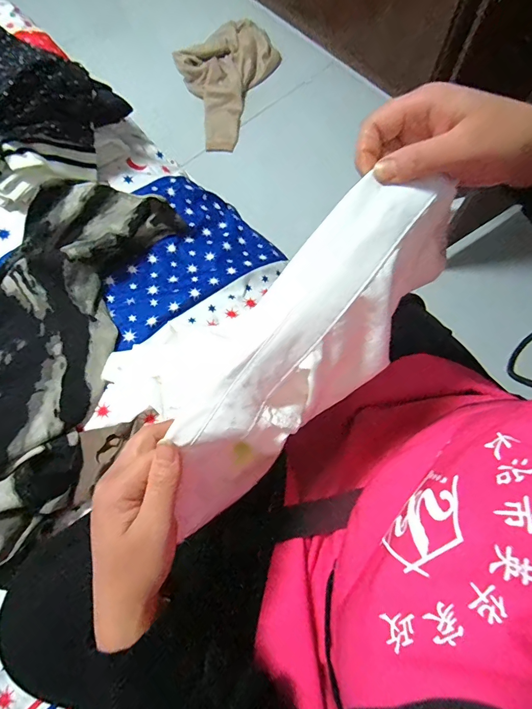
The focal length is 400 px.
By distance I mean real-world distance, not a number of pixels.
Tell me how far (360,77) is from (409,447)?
1704 millimetres

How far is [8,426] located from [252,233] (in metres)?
0.487

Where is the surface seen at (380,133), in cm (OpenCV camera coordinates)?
(7.2, -13.9, 25.3)

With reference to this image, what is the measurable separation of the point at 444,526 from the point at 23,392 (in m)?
0.475

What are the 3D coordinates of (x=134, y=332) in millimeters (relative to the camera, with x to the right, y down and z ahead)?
(-187, -31, 576)

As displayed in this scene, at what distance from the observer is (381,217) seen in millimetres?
260

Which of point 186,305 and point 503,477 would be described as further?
point 186,305

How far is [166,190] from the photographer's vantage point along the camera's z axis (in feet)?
2.317

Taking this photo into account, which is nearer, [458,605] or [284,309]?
[458,605]

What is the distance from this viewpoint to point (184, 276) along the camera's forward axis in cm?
63.6

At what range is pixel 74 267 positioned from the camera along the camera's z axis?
1.826ft

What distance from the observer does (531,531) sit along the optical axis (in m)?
0.187

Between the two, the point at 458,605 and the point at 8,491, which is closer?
the point at 458,605

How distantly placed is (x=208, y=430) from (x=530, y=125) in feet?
0.933

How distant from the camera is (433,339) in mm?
612

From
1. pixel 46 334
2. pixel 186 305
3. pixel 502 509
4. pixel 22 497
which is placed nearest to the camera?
pixel 502 509

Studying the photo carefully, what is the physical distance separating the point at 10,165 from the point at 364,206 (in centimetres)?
55.2

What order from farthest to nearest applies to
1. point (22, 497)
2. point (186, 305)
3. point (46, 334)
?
point (186, 305) → point (46, 334) → point (22, 497)

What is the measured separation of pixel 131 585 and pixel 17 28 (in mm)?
1124

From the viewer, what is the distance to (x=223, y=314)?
2.007ft

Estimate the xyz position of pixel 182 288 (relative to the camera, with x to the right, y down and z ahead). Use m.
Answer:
(-0.128, -0.100, 0.617)

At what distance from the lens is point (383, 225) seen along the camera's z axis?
261 mm

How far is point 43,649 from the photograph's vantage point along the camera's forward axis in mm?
372
